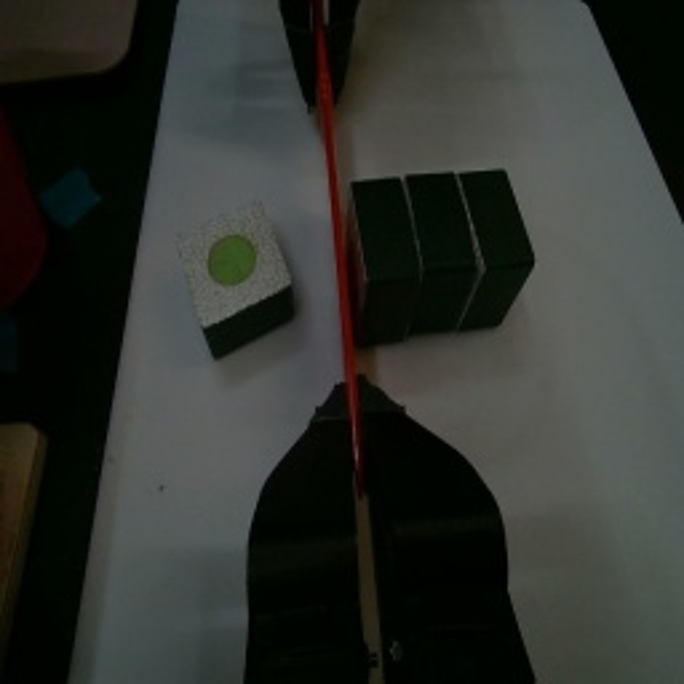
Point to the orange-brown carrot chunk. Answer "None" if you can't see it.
None
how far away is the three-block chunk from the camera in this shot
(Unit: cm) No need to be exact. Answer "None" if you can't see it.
13
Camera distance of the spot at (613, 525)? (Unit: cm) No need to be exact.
14
